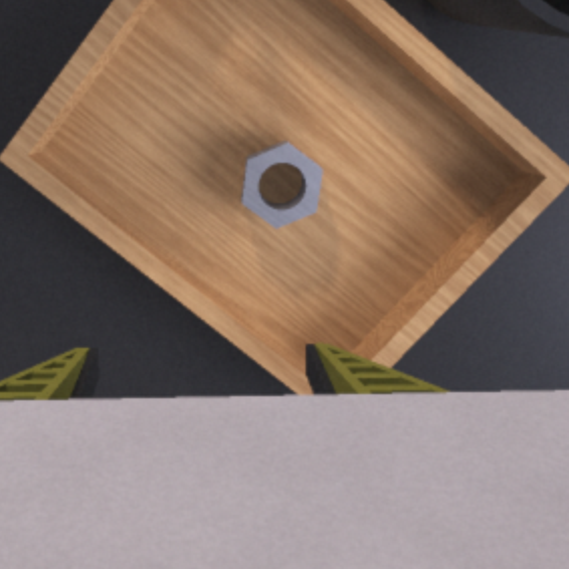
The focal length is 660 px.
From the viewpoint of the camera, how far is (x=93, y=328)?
9.93 inches

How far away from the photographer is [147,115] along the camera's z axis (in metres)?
0.23

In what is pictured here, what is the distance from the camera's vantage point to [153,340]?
25.6 centimetres

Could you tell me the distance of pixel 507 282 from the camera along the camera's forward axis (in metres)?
0.26

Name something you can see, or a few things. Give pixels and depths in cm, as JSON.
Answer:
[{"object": "tray", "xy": [254, 79], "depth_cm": 22.8}, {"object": "nut", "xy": [298, 202], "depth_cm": 23.0}]

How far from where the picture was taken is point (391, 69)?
0.23 m

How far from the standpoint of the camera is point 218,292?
0.810 ft

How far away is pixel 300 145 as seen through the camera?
0.774 feet
